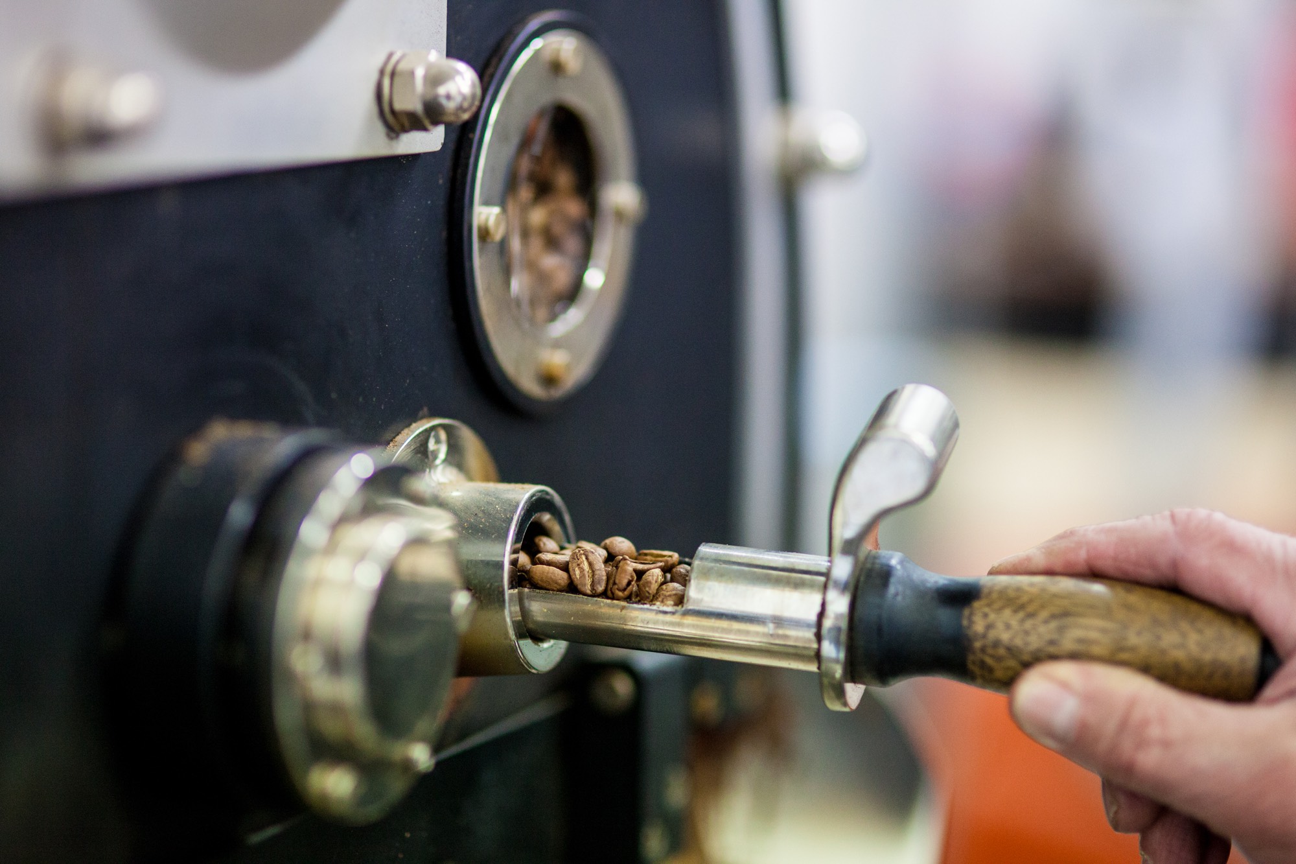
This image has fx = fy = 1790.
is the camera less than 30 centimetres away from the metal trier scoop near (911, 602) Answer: No
